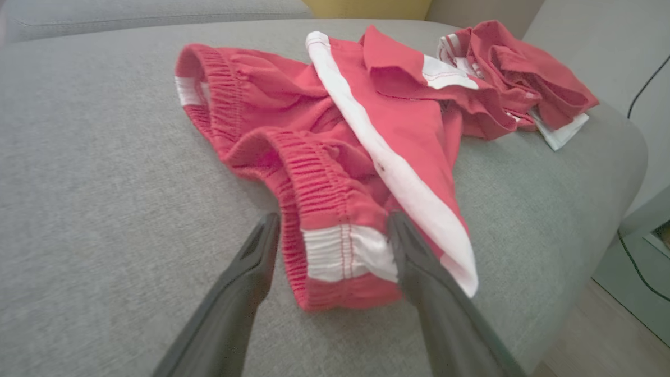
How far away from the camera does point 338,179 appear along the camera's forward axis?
0.11m

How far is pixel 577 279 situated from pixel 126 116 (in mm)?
347

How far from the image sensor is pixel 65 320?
0.336ft

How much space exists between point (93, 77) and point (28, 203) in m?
0.13

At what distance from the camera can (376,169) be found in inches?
5.99

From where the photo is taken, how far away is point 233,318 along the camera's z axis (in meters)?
0.07

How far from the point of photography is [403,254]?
0.09m

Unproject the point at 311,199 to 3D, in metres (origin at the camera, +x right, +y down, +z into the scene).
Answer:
(-0.008, 0.004, 0.101)

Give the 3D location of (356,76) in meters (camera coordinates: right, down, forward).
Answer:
(0.017, -0.089, 0.219)

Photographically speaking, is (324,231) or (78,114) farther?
(78,114)

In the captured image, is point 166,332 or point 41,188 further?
point 41,188

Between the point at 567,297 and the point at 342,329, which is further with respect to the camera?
the point at 567,297

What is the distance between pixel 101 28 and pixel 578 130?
2.235 feet

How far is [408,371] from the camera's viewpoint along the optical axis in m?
0.13

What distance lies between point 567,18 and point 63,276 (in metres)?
1.05

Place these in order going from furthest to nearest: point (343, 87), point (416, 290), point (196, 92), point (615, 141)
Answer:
point (615, 141) → point (343, 87) → point (196, 92) → point (416, 290)

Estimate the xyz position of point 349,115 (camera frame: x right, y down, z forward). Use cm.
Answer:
(0.9, -4.7, 17.8)

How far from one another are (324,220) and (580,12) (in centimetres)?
96.2

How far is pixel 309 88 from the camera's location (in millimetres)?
194

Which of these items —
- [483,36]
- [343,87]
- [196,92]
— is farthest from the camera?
[483,36]

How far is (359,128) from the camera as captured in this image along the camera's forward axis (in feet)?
0.55

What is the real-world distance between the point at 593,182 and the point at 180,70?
382mm

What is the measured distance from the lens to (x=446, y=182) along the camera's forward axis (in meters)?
0.14
